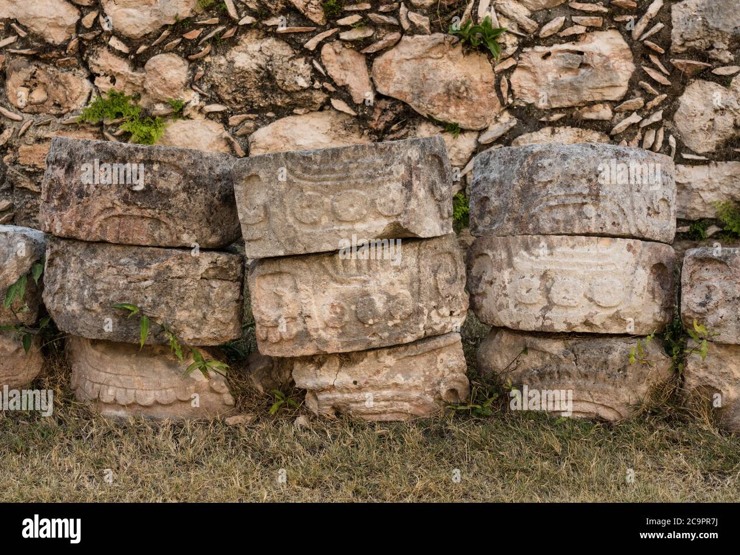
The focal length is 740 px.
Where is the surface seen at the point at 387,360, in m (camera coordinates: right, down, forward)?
(0.08, 0.38, 3.44)

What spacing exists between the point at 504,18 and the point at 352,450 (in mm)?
3292

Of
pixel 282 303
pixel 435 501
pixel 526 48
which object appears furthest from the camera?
pixel 526 48

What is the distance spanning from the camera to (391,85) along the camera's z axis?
5121mm

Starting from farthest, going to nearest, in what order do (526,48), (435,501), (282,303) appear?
(526,48)
(282,303)
(435,501)

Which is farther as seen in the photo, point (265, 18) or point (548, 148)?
point (265, 18)

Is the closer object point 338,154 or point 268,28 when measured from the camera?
point 338,154

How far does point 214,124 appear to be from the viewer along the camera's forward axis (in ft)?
17.0

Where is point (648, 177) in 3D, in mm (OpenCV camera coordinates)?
(1275, -460, 3412)

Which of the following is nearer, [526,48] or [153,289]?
[153,289]

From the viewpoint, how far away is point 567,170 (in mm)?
3355

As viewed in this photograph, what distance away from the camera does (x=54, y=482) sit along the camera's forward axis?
2.83 m

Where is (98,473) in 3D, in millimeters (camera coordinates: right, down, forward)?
(-1079, 780, 2961)

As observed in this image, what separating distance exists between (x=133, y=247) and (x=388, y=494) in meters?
1.60

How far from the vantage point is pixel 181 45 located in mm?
5164

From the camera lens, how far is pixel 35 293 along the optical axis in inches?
147

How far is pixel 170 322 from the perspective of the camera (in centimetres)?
338

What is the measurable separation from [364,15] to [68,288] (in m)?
2.83

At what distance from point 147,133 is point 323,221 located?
2574 mm

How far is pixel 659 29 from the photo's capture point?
4934mm

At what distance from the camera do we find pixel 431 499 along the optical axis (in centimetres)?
277

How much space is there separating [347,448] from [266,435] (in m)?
0.40

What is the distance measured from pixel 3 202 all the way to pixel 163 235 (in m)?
2.56
